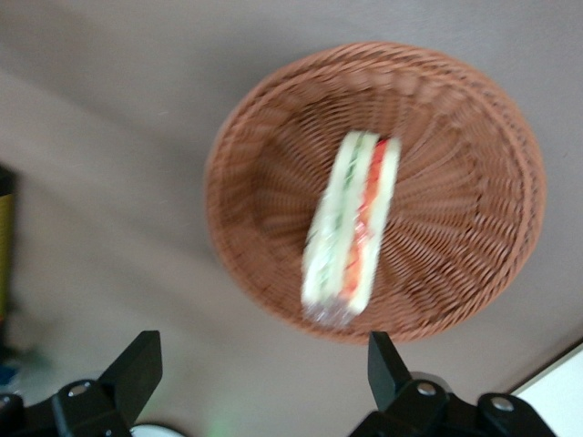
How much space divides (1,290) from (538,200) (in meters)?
0.645

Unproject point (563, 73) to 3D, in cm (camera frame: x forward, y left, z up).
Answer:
(28.7, -22.0, 12.2)

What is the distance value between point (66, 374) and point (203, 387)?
24.1cm

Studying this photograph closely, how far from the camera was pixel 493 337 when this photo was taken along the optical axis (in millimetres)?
417

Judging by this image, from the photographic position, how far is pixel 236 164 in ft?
1.084

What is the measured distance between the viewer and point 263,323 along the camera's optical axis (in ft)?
1.519

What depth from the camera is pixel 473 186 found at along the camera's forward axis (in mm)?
328

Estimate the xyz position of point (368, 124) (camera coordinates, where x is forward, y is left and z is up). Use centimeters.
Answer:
(31.4, -6.6, 8.8)

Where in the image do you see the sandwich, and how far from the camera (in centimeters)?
[353,228], 27.8 centimeters

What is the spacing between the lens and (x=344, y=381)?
489 millimetres

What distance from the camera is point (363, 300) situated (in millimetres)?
272

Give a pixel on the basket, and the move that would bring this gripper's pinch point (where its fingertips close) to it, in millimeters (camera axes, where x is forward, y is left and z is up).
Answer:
(273, 156), offset (181, 8, 118)

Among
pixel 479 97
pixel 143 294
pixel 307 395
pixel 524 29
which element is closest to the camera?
pixel 479 97

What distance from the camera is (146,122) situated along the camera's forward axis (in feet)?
1.182

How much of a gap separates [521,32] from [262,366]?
47.5 cm

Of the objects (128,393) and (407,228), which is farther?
(407,228)

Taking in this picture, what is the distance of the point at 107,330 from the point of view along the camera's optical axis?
0.515 m

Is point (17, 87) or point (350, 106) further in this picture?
point (17, 87)

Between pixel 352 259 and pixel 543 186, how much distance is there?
6.35 inches
